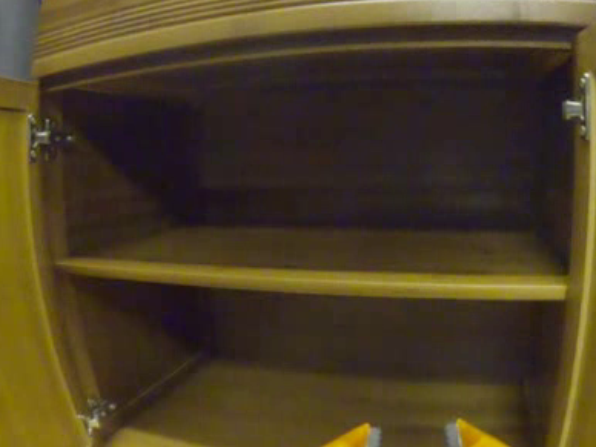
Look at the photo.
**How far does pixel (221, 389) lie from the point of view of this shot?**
About 735 mm

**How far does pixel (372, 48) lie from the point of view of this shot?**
About 365 mm

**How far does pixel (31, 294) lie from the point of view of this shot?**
About 496 mm

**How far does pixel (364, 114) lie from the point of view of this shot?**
About 682 mm

